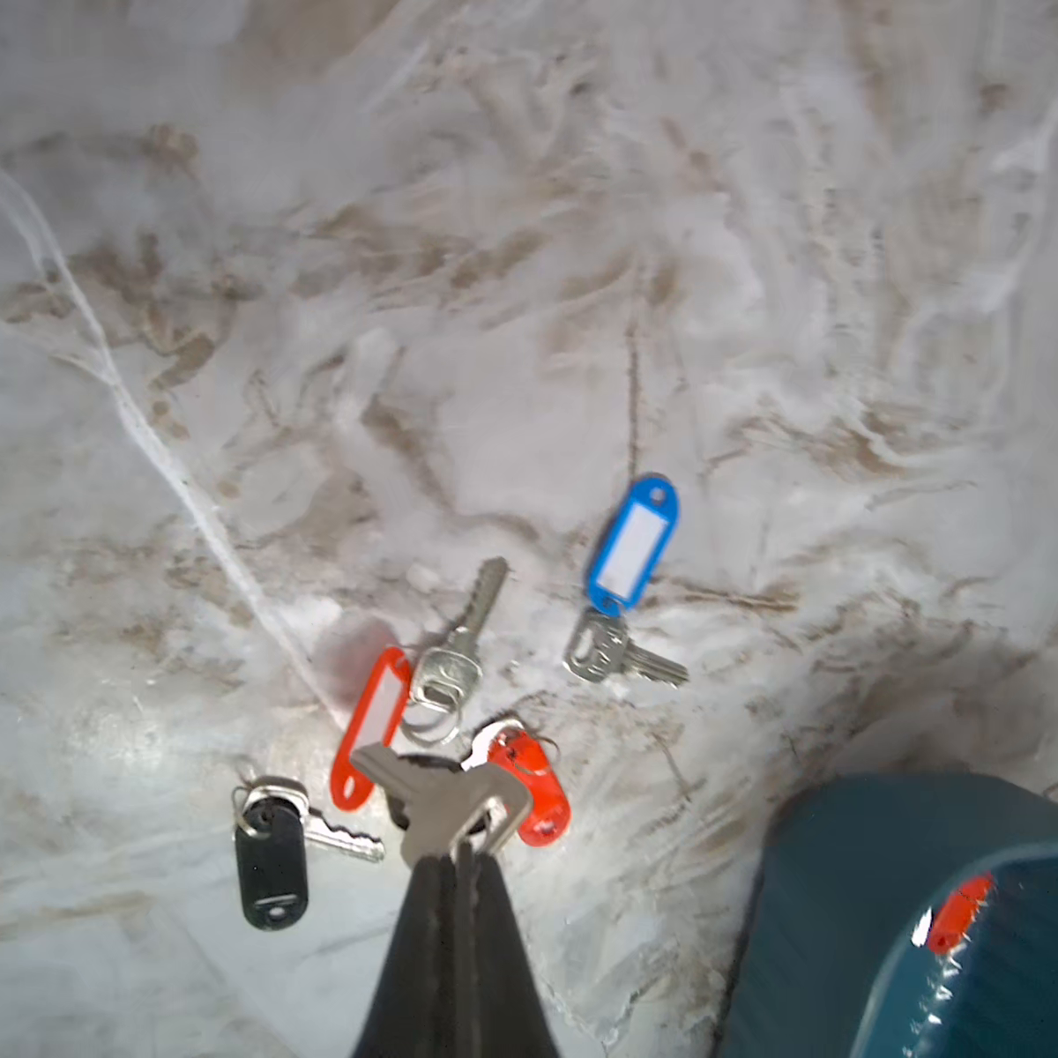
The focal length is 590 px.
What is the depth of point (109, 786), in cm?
18.6
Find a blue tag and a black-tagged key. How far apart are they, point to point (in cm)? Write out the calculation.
Blue tag: at (648, 516), depth ≈ 20.8 cm
Black-tagged key: at (266, 850), depth ≈ 19.8 cm
Gap in the image plane ≈ 16.7 cm
Depth gap = 20.8 - 19.8 = 1.0 cm
Distance = sqrt(gap in the image plane^2 + depth gap^2) = sqrt(16.7^2 + 1.0^2) = 16.7 cm
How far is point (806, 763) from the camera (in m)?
0.256
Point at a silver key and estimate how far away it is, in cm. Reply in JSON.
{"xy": [601, 651], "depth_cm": 21.6}
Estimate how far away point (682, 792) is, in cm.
24.3
